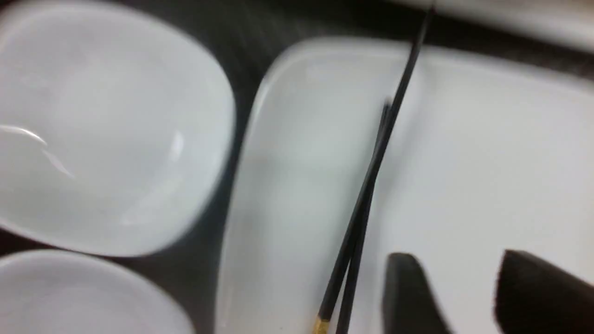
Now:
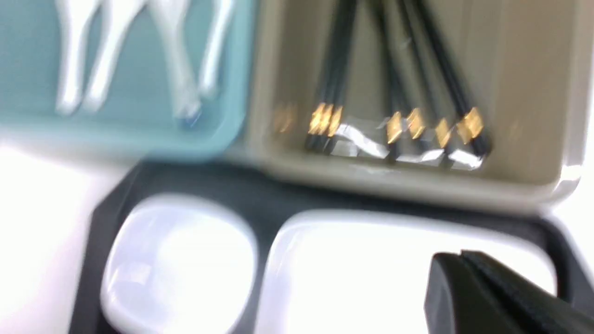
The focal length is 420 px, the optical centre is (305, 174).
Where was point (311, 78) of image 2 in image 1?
out of view
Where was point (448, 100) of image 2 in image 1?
out of view
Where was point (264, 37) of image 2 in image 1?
out of view
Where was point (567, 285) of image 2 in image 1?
out of view
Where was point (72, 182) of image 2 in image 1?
out of view
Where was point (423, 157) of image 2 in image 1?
out of view
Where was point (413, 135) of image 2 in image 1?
out of view
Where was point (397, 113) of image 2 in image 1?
out of view
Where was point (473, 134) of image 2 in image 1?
out of view
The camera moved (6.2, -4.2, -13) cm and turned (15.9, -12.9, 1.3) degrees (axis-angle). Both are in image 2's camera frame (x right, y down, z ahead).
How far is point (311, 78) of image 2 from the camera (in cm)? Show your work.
Match in image 1: out of view, so can't triangulate
Depth ≈ 38.7 cm
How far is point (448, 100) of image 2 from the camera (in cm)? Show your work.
Match in image 1: out of view, so can't triangulate
Depth ≈ 37.7 cm
